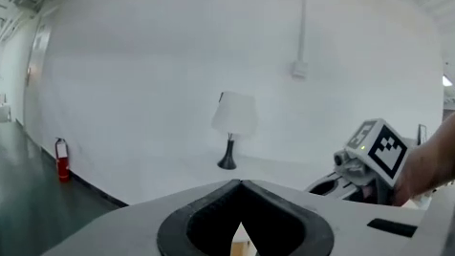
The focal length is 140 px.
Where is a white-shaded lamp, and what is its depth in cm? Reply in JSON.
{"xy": [234, 119], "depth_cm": 59.4}
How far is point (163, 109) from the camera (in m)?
0.892
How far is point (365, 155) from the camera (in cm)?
14.5
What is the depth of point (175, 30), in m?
0.875
